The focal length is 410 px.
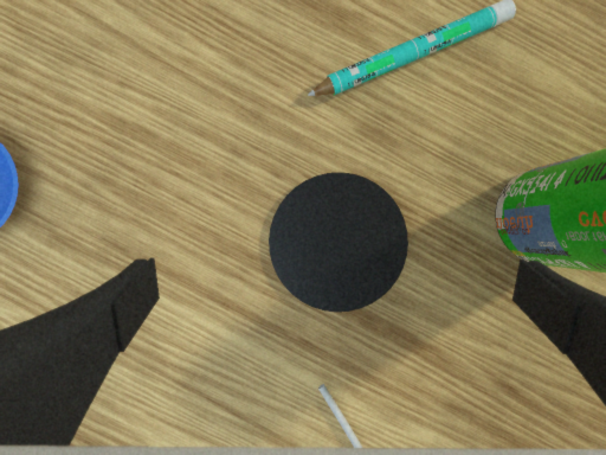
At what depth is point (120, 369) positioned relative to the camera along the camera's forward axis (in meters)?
0.277

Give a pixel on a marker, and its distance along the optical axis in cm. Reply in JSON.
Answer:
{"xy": [416, 49], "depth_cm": 27.1}

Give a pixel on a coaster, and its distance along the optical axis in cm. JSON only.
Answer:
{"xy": [337, 242], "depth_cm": 27.7}

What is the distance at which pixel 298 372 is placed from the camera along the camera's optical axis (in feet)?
0.916

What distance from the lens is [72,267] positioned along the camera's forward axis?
0.908ft

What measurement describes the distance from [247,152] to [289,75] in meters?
0.060

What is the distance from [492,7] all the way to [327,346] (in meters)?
0.251

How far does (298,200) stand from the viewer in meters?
0.277

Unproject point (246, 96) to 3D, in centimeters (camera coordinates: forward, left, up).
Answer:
(28.1, 3.8, 8.9)

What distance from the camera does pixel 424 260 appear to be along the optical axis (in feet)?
0.927

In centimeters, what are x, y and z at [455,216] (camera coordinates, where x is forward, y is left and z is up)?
(28.3, -10.4, 0.8)

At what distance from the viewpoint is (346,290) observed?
277 millimetres

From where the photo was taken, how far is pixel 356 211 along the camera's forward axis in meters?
0.278

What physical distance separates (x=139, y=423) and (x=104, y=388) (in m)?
0.033

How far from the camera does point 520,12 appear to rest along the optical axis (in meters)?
0.287

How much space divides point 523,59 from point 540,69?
1.3 cm
